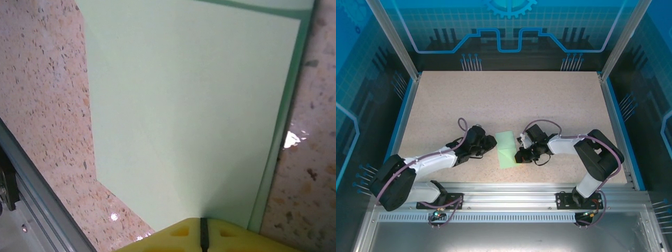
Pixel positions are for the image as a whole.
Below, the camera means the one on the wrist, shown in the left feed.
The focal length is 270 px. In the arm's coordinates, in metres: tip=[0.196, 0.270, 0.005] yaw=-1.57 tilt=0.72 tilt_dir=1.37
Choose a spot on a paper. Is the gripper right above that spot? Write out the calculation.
Paper: pixel (187, 101)
Where the gripper would land: (208, 230)
Offset right in the image ~ -0.008 m
Offset up in the image ~ 0.044 m
Image right, in the arm's axes = (cos(yaw), sin(yaw)) = (cos(-1.57), sin(-1.57)) = (0.001, -1.000)
Image up, in the arm's axes = (-sin(yaw), cos(yaw)) = (1.000, 0.001)
Move = offset right * image right + offset up * image up = -0.008 * (0.001, -1.000) + 0.044 * (1.000, 0.001) = (0.044, 0.008) m
Goal = tip + move = (0.196, 0.270) + (0.044, 0.008) = (0.240, 0.278) m
Distance to move = sqrt(0.044**2 + 0.008**2) = 0.045 m
Lined up (within 0.02 m)? 0.045 >= 0.02, so no
